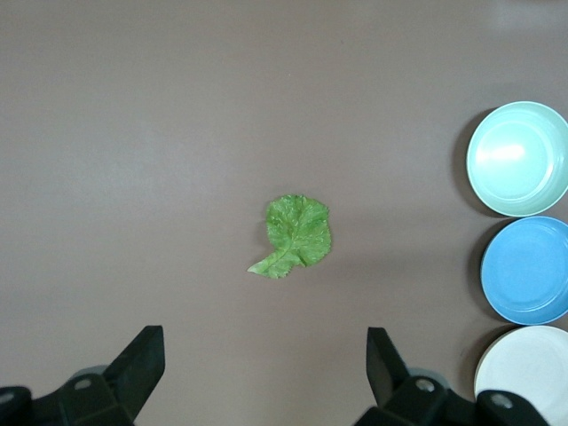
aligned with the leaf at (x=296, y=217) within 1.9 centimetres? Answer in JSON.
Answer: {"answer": false}
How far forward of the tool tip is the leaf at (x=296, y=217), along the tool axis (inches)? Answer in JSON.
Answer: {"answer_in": 16.9}
